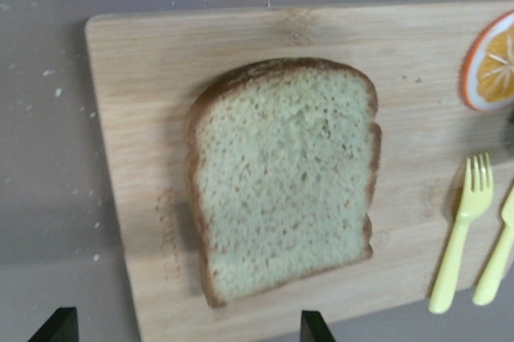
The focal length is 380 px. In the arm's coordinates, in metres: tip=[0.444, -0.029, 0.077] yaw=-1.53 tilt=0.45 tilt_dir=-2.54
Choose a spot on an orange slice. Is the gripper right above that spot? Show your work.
Orange slice: pixel (498, 58)
Going straight down, the gripper lands at: (168, 229)
Gap right in the image ≈ 0.196 m
Gap up in the image ≈ 0.089 m
Image right, in the arm's axes = (cos(yaw), sin(yaw)) = (cos(-1.53), sin(-1.53)) = (0.041, -0.999)
Image up, in the arm's axes = (-sin(yaw), cos(yaw)) = (0.999, 0.041)
Move = gap right × image right + gap up × image up = 0.196 × (0.041, -0.999) + 0.089 × (0.999, 0.041) = (0.097, -0.192) m
Goal = tip + move = (0.444, -0.029) + (0.097, -0.192) = (0.541, -0.221) m
Length of the move = √(0.097² + (-0.192)²) = 0.215 m
Lined up (within 0.02 m)? 0.215 ≥ 0.02, so no
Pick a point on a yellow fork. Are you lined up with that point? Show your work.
Yellow fork: pixel (459, 229)
Going straight down, the gripper lands at: (168, 229)
Gap right in the image ≈ 0.217 m
Gap up in the image ≈ -0.038 m
Image right, in the arm's axes = (cos(yaw), sin(yaw)) = (cos(-1.53), sin(-1.53)) = (0.041, -0.999)
Image up, in the arm's axes = (-sin(yaw), cos(yaw)) = (0.999, 0.041)
Move = gap right × image right + gap up × image up = 0.217 × (0.041, -0.999) + (-0.038) × (0.999, 0.041) = (-0.029, -0.218) m
Goal = tip + move = (0.444, -0.029) + (-0.029, -0.218) = (0.415, -0.247) m
Length of the move = √((-0.029)² + (-0.218)²) = 0.220 m
Lined up (within 0.02 m)? 0.220 ≥ 0.02, so no
